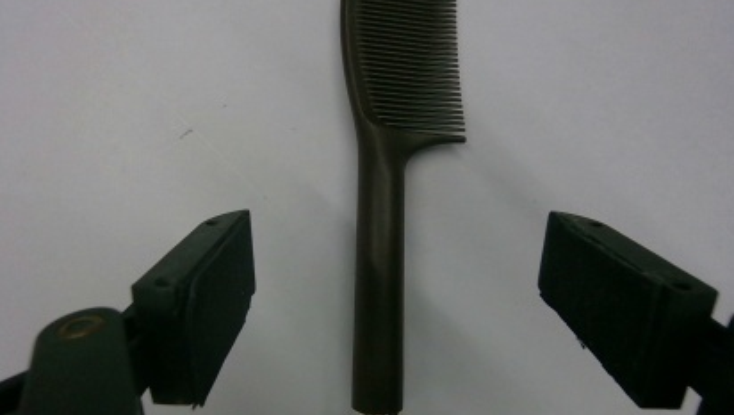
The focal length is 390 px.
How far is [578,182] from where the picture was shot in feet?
0.560

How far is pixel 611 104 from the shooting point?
17.6 centimetres

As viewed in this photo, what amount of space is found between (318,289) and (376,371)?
3.9 centimetres

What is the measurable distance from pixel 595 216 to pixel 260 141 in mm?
148

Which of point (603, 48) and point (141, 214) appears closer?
point (141, 214)

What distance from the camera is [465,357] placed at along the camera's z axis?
0.158m

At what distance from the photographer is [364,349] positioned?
5.57 inches

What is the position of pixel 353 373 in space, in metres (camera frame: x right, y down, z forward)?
(-0.005, 0.061, 0.143)

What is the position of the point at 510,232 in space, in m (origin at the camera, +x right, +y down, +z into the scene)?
(0.061, 0.011, 0.165)

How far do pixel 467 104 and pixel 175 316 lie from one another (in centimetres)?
14.5

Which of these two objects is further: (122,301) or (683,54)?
(683,54)

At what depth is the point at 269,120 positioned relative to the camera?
0.526 ft

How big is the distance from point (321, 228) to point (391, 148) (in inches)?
1.68

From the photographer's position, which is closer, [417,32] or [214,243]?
[214,243]

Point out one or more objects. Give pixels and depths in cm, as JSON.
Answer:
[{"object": "comb", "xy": [382, 227], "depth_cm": 14.7}]

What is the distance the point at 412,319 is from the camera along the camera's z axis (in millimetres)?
158

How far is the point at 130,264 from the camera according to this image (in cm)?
15.0

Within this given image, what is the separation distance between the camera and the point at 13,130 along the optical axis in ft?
0.493
